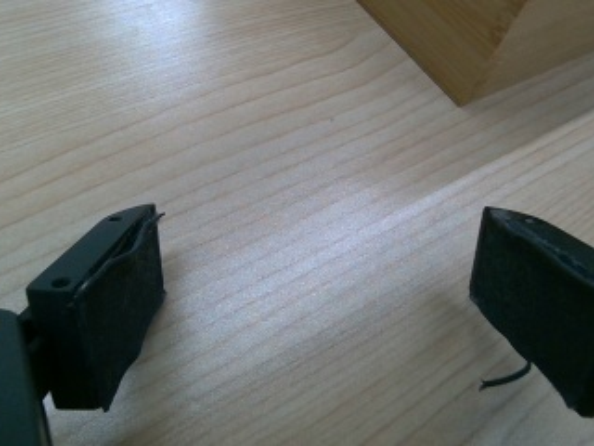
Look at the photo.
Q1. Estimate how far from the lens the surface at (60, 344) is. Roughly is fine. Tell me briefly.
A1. The surface at (60, 344) has a depth from the camera of 6cm.

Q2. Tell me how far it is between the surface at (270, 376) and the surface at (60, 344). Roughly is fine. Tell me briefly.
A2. A straight line from the surface at (270, 376) to the surface at (60, 344) would be 5cm long.

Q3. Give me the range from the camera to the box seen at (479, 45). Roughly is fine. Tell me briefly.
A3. The estimated depth of the box seen at (479, 45) from the camera is 13cm.

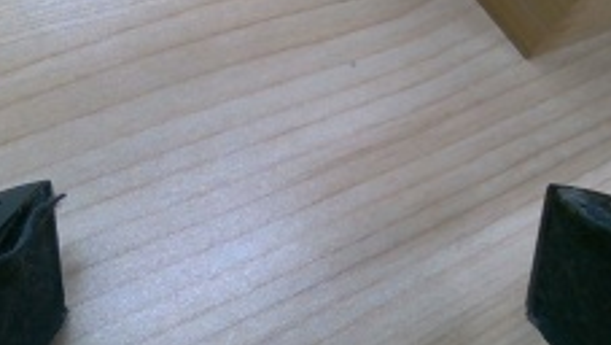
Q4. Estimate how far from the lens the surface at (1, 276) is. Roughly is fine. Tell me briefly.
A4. The surface at (1, 276) has a depth from the camera of 7cm.

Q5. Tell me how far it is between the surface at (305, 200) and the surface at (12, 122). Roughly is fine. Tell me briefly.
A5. A straight line from the surface at (305, 200) to the surface at (12, 122) would be 6cm long.

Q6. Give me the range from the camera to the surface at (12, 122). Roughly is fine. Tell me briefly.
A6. The estimated depth of the surface at (12, 122) from the camera is 11cm.

